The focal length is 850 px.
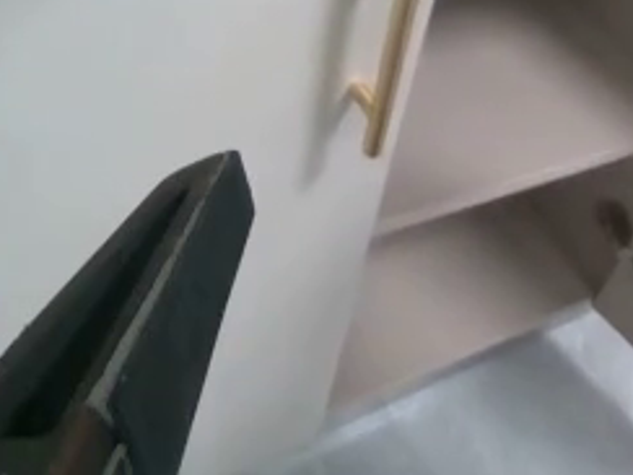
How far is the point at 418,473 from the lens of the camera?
37.86 inches

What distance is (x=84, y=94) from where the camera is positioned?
0.375 meters

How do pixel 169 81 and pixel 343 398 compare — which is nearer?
pixel 169 81

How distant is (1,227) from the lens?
1.376 feet

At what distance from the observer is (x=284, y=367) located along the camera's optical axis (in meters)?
0.690

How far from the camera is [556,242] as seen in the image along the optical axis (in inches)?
38.87

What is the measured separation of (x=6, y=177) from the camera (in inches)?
15.52

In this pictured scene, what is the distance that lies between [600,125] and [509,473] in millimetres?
450

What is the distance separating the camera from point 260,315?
60.4 centimetres

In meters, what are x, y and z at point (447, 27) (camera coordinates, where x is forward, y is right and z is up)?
(0.805, 0.127, 0.203)

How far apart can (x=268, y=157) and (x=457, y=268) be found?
0.518m

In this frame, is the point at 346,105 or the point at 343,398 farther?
the point at 343,398

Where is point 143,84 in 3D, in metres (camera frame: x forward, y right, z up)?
(0.384, -0.071, 0.066)

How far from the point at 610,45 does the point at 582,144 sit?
158mm

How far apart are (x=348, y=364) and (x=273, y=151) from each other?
1.420 ft

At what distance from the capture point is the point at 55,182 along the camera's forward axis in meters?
0.410

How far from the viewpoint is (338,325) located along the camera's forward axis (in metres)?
0.681

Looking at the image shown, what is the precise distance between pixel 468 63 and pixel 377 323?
285 mm

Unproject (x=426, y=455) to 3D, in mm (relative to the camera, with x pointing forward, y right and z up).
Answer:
(974, 128, -251)

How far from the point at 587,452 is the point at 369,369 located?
0.346 m
